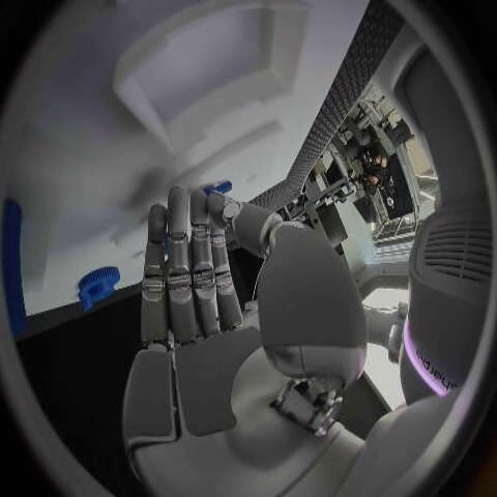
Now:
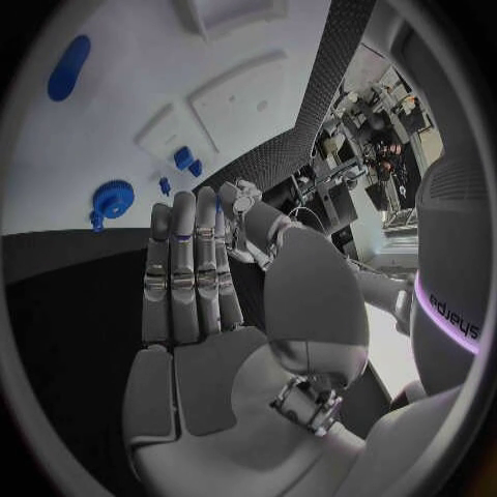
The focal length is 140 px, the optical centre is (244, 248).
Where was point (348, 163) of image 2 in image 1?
[337, 184]
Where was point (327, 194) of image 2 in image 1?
[317, 216]
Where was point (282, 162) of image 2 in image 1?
[272, 204]
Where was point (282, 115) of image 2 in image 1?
[274, 175]
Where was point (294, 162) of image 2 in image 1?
[285, 200]
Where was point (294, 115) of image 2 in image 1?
[286, 170]
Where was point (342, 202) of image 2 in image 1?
[332, 223]
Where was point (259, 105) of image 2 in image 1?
[249, 175]
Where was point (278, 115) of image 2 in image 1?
[269, 176]
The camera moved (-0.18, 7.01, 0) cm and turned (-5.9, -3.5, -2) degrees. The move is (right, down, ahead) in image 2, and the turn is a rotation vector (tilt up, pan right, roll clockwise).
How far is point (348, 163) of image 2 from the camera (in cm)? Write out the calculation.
Same point in image 1: (337, 184)
Lens distortion: too large to triangulate
Depth ~ 95.6 cm
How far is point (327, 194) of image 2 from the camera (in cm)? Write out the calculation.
Same point in image 1: (317, 216)
Lens distortion: too large to triangulate
Depth ~ 114.4 cm
